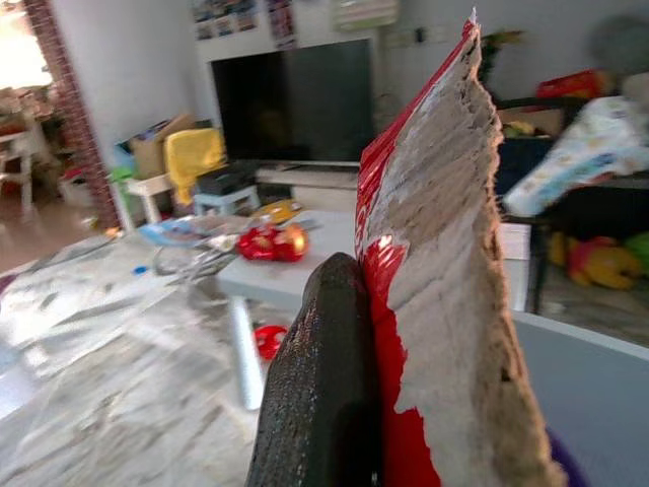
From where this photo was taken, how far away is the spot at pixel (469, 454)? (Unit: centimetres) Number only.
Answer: 6.0
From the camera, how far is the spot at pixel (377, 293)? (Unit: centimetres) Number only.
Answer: 7.2
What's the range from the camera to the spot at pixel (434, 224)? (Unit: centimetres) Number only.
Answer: 7.0
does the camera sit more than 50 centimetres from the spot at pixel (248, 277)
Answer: Yep
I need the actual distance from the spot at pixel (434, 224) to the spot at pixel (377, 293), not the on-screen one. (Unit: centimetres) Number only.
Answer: 1.5
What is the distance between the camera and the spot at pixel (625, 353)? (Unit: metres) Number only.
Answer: 0.440
